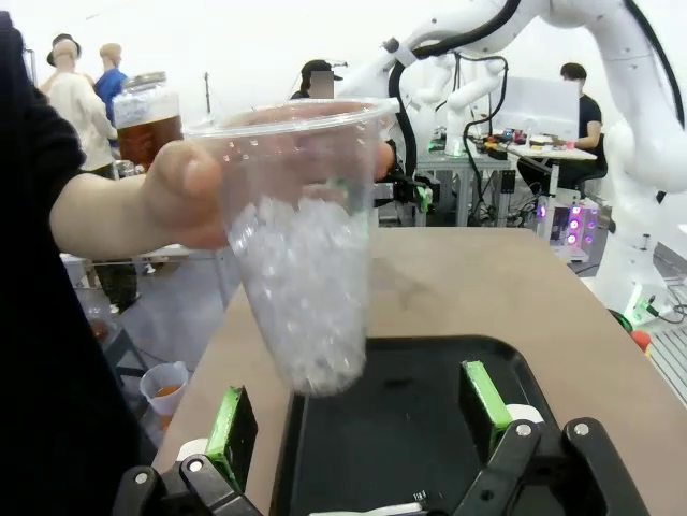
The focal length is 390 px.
Query: Estimate the camera's range to the spot at [339, 478].
Result: 0.31 m.
Query: distance camera the spot at [587, 126]
Result: 2.34 m.
Query: camera to the spot at [508, 123] distance pls
Result: 2.26 m.
Query: How far off is the spot at [264, 16] from the spot at [508, 123]?
Result: 2.80 m.
